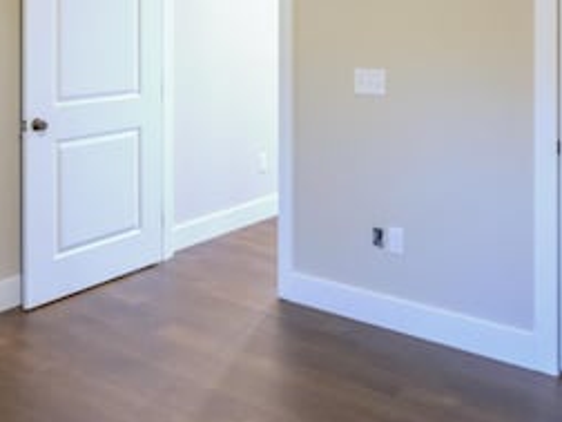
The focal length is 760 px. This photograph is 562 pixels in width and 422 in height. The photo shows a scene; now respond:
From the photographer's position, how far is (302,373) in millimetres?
3180

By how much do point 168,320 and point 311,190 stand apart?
0.93 meters

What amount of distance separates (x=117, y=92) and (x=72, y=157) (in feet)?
1.44

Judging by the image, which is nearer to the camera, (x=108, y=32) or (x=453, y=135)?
(x=453, y=135)

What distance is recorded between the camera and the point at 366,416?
112 inches

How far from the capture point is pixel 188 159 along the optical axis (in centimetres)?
493

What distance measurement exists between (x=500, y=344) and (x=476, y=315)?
0.50 feet

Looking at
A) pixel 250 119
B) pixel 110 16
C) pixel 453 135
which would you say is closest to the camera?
pixel 453 135

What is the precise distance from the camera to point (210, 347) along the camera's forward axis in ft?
11.3

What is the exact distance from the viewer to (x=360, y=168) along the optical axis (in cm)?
363

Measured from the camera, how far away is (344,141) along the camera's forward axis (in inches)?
144

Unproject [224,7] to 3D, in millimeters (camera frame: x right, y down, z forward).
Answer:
(-386, -1385, 5041)

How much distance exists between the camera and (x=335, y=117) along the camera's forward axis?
12.0ft

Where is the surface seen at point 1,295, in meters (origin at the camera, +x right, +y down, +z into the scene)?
(-1.37, 0.40, 3.82)

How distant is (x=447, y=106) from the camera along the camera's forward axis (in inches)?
129

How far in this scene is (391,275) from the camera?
142 inches

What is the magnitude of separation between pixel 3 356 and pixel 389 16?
224cm

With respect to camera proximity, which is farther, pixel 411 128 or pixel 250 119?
pixel 250 119

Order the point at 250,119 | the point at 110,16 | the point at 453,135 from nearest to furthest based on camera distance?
1. the point at 453,135
2. the point at 110,16
3. the point at 250,119

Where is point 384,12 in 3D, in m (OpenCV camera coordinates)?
(0.47, -0.91, 3.38)

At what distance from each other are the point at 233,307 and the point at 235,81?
1915mm

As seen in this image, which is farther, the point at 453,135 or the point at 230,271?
the point at 230,271

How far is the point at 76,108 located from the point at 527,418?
2.53 m
